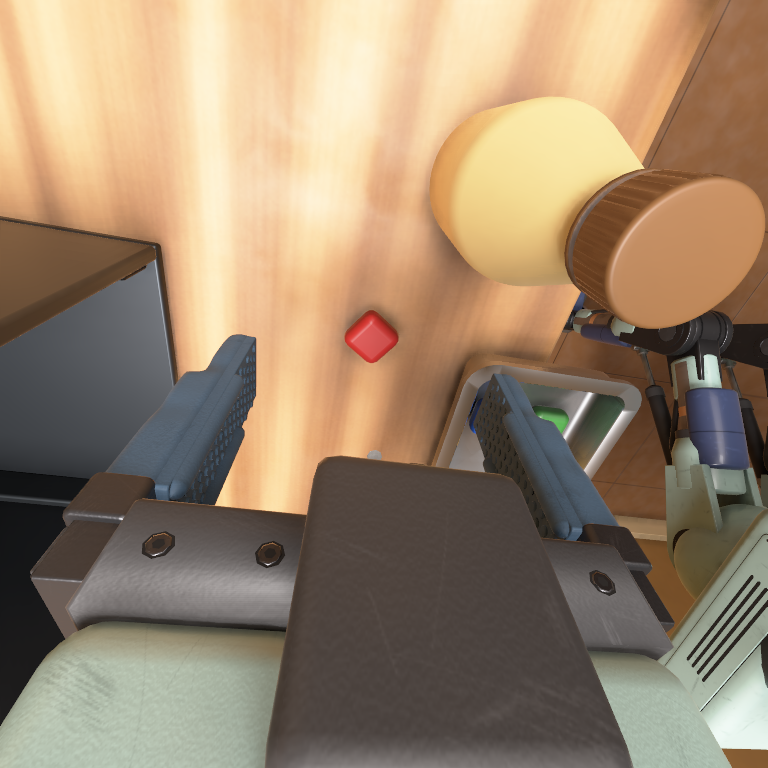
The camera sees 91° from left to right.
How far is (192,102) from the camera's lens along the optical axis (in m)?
0.155

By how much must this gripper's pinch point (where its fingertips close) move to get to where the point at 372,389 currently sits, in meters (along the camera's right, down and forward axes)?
(-0.003, 0.003, 0.076)

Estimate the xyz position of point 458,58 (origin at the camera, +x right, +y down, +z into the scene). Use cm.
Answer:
(2.9, -12.8, 14.9)

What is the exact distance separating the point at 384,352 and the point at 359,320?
2.2 cm

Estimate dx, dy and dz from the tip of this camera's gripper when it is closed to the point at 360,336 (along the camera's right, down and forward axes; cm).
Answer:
(-0.8, -2.5, 4.2)

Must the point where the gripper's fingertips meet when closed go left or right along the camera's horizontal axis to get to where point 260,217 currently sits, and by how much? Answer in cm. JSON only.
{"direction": "left", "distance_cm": 5.4}

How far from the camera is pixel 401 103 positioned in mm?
157

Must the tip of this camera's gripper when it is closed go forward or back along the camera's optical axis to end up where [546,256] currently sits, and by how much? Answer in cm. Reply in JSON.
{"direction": "back", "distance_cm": 6.6}

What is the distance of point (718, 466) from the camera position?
552 mm

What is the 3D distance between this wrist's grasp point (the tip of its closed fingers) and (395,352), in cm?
6.6

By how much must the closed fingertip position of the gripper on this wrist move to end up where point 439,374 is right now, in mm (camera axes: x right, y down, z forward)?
(38, -6, 71)

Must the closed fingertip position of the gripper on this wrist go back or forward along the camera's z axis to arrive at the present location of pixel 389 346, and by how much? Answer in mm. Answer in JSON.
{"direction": "forward", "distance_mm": 46}

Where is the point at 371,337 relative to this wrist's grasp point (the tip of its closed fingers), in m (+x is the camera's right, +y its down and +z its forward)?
(-0.002, -0.024, 0.042)

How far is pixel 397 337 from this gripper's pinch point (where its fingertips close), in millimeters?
53

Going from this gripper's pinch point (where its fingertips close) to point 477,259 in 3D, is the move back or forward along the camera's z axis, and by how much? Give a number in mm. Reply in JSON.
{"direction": "back", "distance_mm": 34}

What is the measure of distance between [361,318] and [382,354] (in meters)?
0.023

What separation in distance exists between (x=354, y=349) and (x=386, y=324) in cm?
2.2

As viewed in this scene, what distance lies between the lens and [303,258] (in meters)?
0.190

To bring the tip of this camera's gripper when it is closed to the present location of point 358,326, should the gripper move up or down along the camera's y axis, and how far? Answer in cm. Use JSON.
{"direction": "up", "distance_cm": 3.0}

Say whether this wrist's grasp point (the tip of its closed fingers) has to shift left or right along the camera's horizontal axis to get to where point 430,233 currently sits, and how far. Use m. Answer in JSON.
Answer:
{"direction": "right", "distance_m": 0.027}
